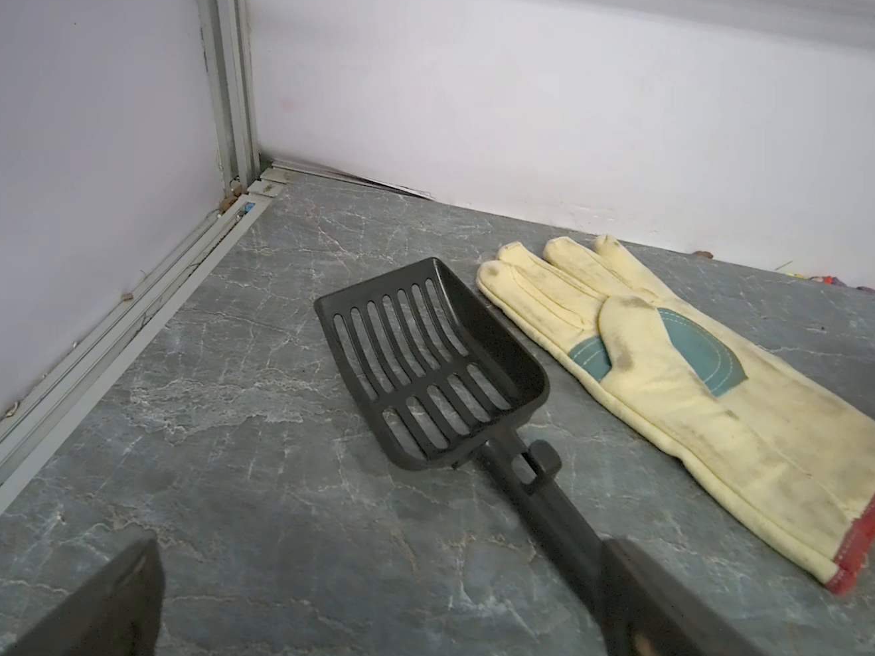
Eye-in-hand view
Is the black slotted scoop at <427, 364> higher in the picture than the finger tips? Yes.
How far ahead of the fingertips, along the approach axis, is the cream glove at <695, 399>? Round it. Looks like 14cm.
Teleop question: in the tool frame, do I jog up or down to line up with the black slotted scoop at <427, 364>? You'd move down.
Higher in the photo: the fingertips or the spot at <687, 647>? The fingertips are higher in the photo.
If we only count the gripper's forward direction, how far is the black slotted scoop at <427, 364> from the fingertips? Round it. 17cm or so.
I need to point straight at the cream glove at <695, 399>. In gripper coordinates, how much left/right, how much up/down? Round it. Move the gripper 18cm right and 7cm down.
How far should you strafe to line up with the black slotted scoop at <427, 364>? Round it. Just about 3cm right.
